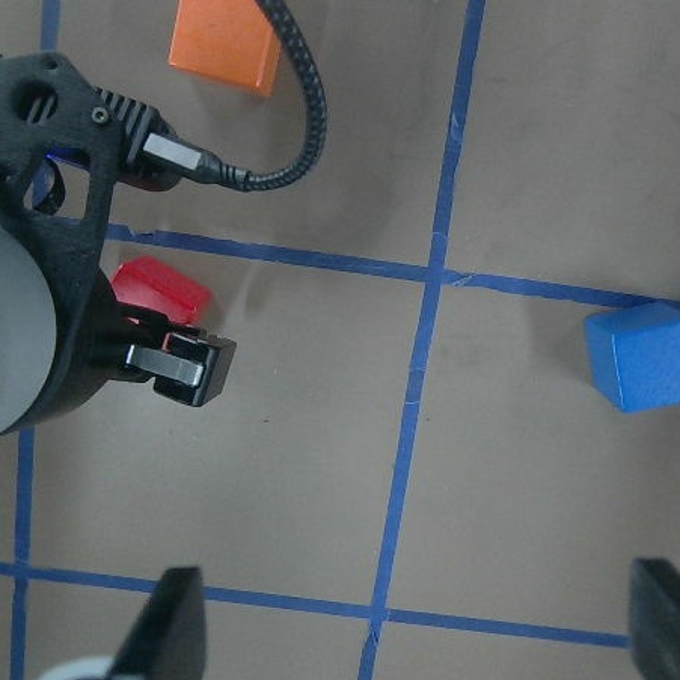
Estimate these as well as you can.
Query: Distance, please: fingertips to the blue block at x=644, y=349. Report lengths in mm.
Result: 285 millimeters away.
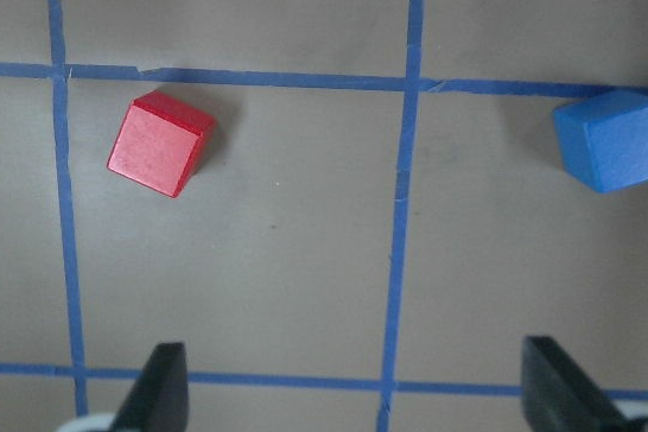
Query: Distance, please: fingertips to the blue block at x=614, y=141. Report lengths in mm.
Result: 259 millimeters away.
